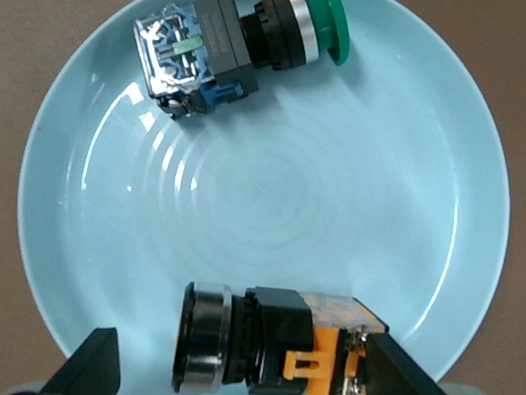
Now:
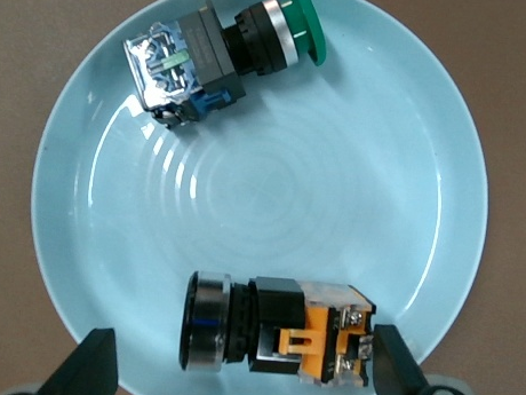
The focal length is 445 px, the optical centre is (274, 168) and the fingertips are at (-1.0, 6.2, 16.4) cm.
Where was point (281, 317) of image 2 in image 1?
[287, 337]
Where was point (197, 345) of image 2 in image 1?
[194, 365]
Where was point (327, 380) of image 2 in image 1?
out of view
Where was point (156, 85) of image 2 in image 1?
[164, 71]
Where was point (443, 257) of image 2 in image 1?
[457, 275]
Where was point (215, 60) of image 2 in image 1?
[230, 49]
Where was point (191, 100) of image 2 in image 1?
[201, 90]
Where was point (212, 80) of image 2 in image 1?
[225, 71]
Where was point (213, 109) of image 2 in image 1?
[222, 102]
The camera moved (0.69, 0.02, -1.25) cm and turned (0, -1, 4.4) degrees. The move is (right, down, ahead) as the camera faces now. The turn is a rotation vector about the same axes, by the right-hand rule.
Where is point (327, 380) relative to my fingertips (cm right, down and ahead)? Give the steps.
In image 1: out of view, so can't triangulate
Depth ≈ 14.7 cm
Right of the camera = (x - centre x) * depth / focal length = (327 - 274) * 14.7 / 445 = 1.8 cm
Down from the camera = (y - centre y) * depth / focal length = (380 - 168) * 14.7 / 445 = 7.0 cm
From the fingertips = (right, down, depth) - fingertips = (1.8, 7.0, 14.7) - (-1.0, 6.2, 16.4) = (2.8, 0.8, -1.7) cm
Between the fingers? maybe
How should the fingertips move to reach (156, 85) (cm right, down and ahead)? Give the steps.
In image 1: (164, 71)
Lens distortion: small
Corrected for the turn = (164, 71) rotated by (0, 1, -4.4) degrees = (165, 80)
Shift in x = 165 - 156 = 9 px, too small to triangulate
Depth ≈ 17.8 cm
Right of the camera = (x - centre x) * depth / focal length = (156 - 274) * 17.8 / 445 = -4.7 cm
Down from the camera = (y - centre y) * depth / focal length = (85 - 168) * 17.8 / 445 = -3.3 cm
From the fingertips = (right, down, depth) - fingertips = (-4.7, -3.3, 17.8) - (-1.0, 6.2, 16.4) = (-3.7, -9.5, 1.4) cm
Between the fingers? no
